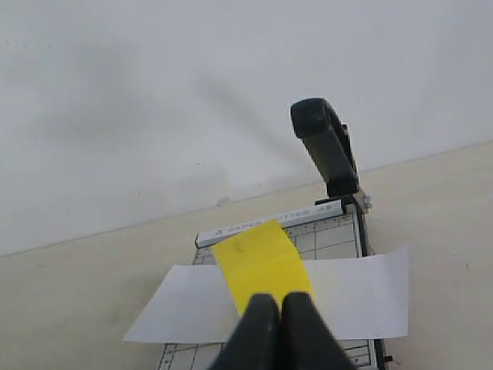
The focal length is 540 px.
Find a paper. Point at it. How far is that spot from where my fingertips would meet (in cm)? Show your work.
Where the fingertips would meet: pixel (281, 330), depth ~ 12.0 cm
Paper: pixel (259, 261), depth ~ 41.7 cm
Forward = object depth - fingertip depth = 41.7 - 12.0 = 29.7 cm
Right of the fingertips ~ -1.8 cm
Down from the fingertips ~ 2.6 cm
Straight-line distance = sqrt(forward**2 + right**2 + down**2) = sqrt(29.7**2 + (-1.8)**2 + 2.6**2) = 29.9 cm
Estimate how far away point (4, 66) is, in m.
0.655
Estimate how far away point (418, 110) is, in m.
0.642
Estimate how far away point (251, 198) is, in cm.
72.7
